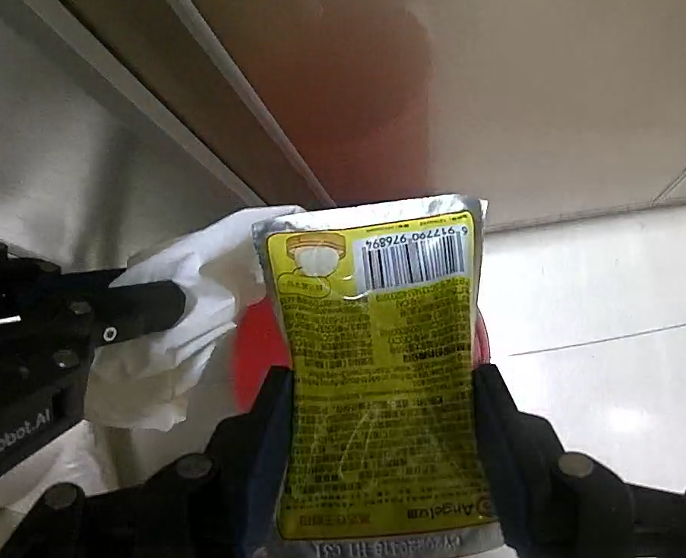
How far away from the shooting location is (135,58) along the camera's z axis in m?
0.176

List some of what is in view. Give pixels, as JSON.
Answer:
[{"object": "red bin", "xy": [259, 346]}]

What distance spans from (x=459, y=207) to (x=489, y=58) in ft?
0.480

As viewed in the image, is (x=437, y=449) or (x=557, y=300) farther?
(x=557, y=300)

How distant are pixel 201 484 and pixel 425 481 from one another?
0.156 ft

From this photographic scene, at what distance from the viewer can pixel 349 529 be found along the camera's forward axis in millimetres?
88

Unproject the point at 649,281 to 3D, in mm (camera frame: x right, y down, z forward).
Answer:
(360, 8, 457)

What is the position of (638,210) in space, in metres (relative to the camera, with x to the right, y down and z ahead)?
(0.355, -0.080, 0.468)

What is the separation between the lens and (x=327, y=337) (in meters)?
0.099

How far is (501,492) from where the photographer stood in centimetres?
7.7

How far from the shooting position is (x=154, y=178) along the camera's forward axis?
0.932 feet

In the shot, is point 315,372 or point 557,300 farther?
point 557,300

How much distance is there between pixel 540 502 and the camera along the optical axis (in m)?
0.063

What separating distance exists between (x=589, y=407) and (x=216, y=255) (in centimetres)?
46.2

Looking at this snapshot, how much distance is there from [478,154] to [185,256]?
0.225m

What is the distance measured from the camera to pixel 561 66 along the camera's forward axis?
20.1cm

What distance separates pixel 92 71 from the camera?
0.176m

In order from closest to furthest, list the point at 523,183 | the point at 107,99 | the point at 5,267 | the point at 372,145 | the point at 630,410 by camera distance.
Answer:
the point at 5,267, the point at 107,99, the point at 372,145, the point at 523,183, the point at 630,410
